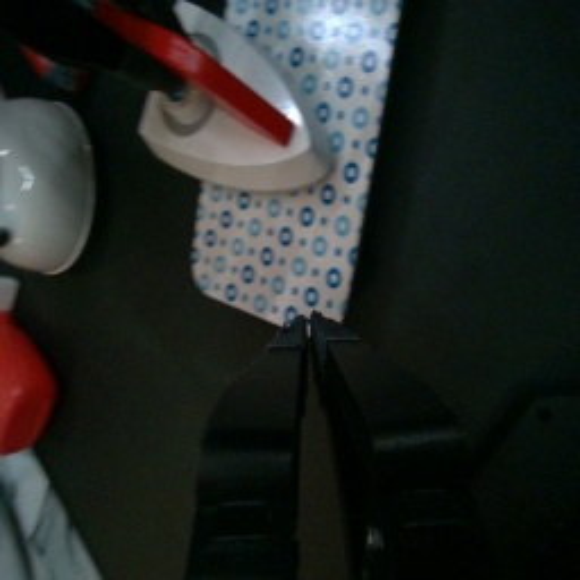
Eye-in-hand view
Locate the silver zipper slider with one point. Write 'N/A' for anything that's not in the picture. N/A
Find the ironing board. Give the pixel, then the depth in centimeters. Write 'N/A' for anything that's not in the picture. [295, 227], 21.7 centimetres
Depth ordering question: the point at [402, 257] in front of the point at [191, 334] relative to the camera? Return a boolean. true
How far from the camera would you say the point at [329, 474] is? 24.5 centimetres
